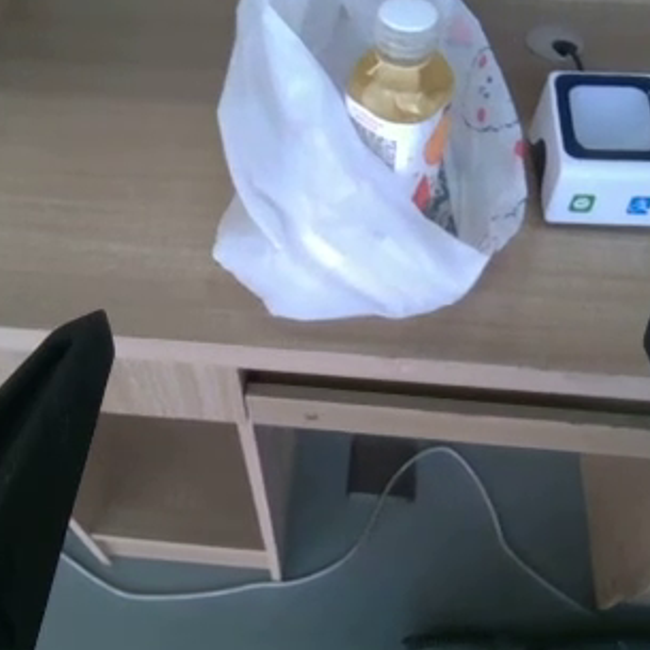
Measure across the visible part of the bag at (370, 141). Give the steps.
Physical span ~ 22.3 cm
Endpoints: (222, 141), (523, 141)
Span in pixels = 523 - 222 = 301 px
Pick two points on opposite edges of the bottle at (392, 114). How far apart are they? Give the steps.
Physical span ~ 6.0 cm
Endpoints: (350, 114), (446, 114)
Span in pixels = 446 - 350 = 96 px
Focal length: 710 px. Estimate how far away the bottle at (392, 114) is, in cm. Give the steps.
Depth = focal length * physical span / span in pixels = 710 * 6.0 / 96 = 44.4 cm
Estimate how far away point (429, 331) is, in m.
0.49
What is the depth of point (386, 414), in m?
0.57
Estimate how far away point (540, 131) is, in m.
0.56
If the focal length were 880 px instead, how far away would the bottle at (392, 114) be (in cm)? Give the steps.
Depth = focal length * physical span / span in pixels = 880 * 6.0 / 96 = 55.0 cm
